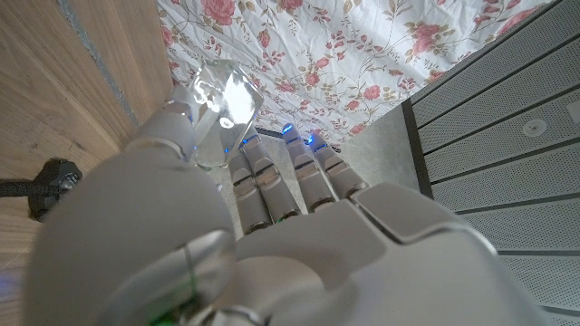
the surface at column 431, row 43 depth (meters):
0.543
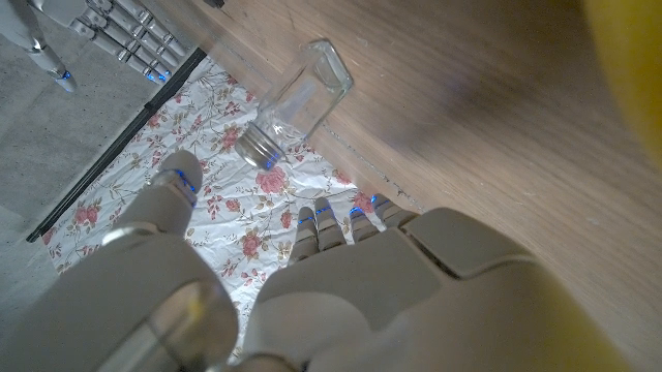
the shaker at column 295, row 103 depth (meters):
0.171
